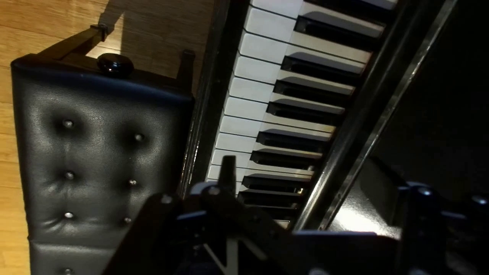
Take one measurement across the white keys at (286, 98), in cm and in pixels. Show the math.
Real span ≈ 13.7 cm
Endpoints: (229, 84), (338, 112)
Apparent span = √((338 − 229)² + (112 − 84)²) = 113 px
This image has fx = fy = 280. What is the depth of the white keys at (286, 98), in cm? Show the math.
Distance from the camera = focal length × real span / apparent span = 280 × 13.7 / 113 = 33.9 cm
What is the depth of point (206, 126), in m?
0.35
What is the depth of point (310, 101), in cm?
32.6
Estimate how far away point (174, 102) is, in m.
0.61
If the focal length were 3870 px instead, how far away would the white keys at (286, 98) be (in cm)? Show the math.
Distance from the camera = focal length × real span / apparent span = 3870 × 13.7 / 113 = 469.2 cm
